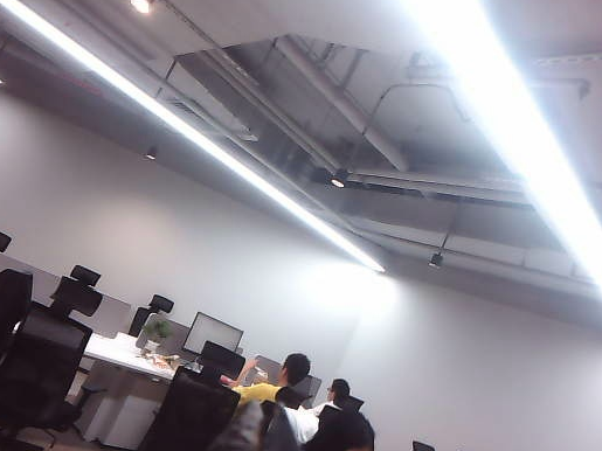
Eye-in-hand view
(1) Checking: how far is the point at (343, 150) from my camera right now? In centimetres, please. Round it. Answer in a sentence.
Solution: It's about 549 cm away.
(2) is the point at (52, 338) more distant from the lens than the point at (537, 179)
Write 1 for yes and 0 for no.
Solution: 1
(3) Figure out whether the point at (48, 365) or the point at (111, 414) is nearer the camera. Answer in a sentence.
Solution: The point at (48, 365) is closest.
(4) What's the camera depth reading for the point at (248, 27)? In centimetres, please. Round it. Tell me briefly.
Solution: Approximately 292 cm.
(5) Distance between the point at (111, 414) and the point at (343, 150) please
In centimetres, please. Round it. Tell me briefly.
Solution: 322 cm or so.
(6) How far apart are the point at (52, 338) and the point at (48, 365) in real space, point to point? In centimetres, please. Round it. Tell me briefly.
Solution: approx 16 cm
(7) From where this photo was taken, how far away is the point at (413, 153)? In centimetres, please. Round it. Tell me briefly.
Solution: 497 cm or so.
